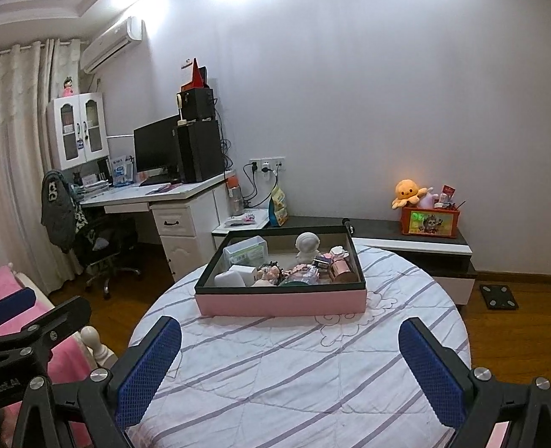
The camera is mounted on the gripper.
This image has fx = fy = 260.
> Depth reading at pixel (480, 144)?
114 cm
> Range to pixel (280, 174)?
167 cm
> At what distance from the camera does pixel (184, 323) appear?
40 cm
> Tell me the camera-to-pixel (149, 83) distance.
176 cm
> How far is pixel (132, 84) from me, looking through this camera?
182 cm
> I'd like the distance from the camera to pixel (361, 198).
153 cm
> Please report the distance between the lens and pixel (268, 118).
156 cm
